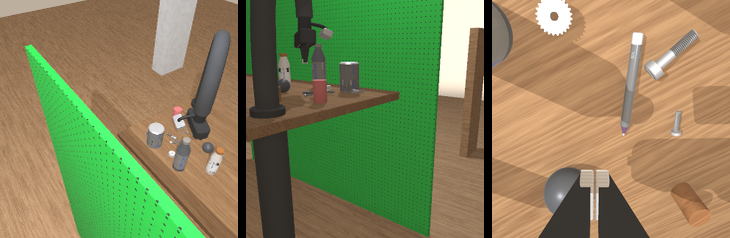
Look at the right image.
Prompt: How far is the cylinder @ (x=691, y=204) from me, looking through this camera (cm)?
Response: 26.0 cm

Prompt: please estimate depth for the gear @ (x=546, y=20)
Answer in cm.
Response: 16.0 cm

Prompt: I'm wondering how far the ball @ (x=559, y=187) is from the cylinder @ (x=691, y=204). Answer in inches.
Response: 6.5 in

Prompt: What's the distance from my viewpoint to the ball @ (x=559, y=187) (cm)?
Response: 20.1 cm

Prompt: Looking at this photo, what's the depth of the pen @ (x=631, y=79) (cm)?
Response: 20.3 cm

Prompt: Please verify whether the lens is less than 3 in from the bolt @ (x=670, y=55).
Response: no

